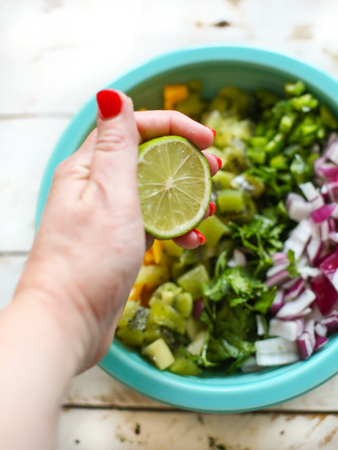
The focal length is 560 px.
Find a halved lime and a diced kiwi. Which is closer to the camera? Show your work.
Halved lime: pixel (172, 185), depth: about 27.2 cm
Diced kiwi: pixel (167, 316), depth: about 32.5 cm
Compare the depths: 27.2 < 32.5
Closer: halved lime
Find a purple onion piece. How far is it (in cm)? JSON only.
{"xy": [305, 346], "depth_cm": 30.8}
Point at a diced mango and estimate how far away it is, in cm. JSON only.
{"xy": [174, 95], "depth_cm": 35.9}
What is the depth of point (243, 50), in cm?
34.1
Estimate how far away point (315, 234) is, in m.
0.333
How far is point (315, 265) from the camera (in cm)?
33.2
